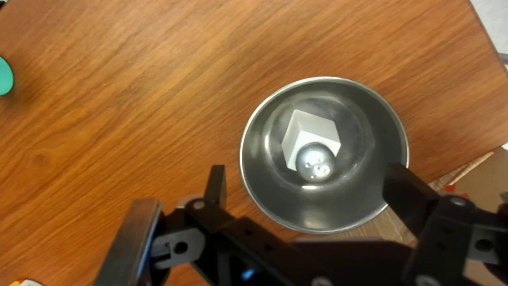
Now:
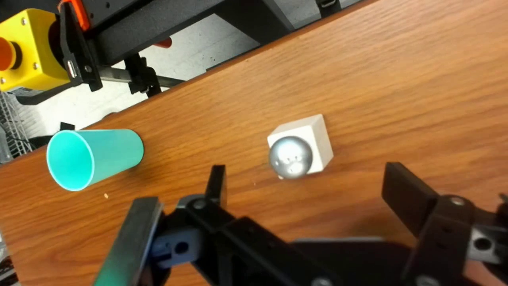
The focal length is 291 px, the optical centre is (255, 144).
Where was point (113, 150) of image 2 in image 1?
out of view
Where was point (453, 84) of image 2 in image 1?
out of view
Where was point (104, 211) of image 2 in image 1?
[1, 153]
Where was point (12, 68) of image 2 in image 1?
out of view
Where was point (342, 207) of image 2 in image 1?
[215, 52]
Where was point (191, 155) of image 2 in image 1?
[62, 56]
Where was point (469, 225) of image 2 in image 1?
on the gripper
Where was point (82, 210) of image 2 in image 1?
out of view
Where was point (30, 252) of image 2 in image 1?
out of view
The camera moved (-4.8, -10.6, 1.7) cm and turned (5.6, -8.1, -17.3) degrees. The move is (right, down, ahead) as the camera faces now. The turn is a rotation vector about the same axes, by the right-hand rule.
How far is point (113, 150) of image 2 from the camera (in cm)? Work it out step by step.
Match in image 1: out of view, so can't triangulate
Depth ≈ 25.2 cm
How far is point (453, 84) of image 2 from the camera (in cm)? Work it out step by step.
Match in image 1: out of view, so can't triangulate
Depth ≈ 20.3 cm
